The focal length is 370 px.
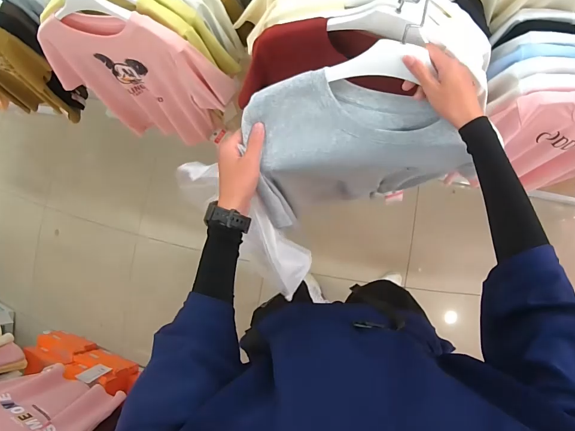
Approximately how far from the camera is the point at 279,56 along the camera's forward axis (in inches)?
21.87

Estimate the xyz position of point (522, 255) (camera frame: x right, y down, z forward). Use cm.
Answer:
(26.7, 5.4, 36.0)

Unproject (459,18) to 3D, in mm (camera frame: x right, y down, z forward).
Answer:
(296, -344, 523)

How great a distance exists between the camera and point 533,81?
20.72 inches

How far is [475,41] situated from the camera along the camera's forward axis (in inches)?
21.05

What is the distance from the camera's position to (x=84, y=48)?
2.158 feet

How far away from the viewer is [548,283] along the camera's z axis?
328mm

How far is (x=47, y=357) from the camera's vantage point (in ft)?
3.844

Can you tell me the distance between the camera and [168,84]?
726 mm

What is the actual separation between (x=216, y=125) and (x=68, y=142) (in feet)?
3.637

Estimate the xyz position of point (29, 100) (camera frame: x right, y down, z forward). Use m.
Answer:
(-1.043, -0.410, 1.139)

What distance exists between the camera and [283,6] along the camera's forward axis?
0.544m

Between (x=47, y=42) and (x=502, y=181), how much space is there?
0.915 metres

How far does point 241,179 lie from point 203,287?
152 mm

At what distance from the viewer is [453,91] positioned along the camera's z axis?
0.391 m

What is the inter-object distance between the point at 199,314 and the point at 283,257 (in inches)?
7.80

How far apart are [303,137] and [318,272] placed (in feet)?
3.634
